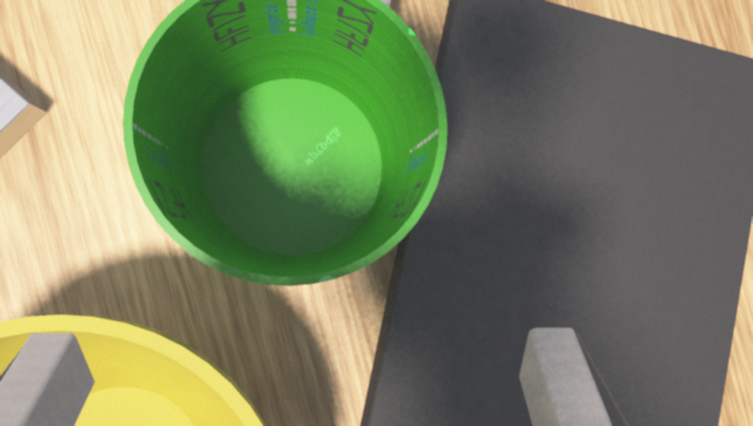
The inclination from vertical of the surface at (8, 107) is 90 deg.
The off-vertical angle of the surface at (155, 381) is 38 deg.
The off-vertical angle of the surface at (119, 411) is 90 deg.
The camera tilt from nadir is 8 deg.
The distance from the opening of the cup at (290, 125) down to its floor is 9.3 centimetres.
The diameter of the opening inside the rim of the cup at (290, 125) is 8.7 centimetres.
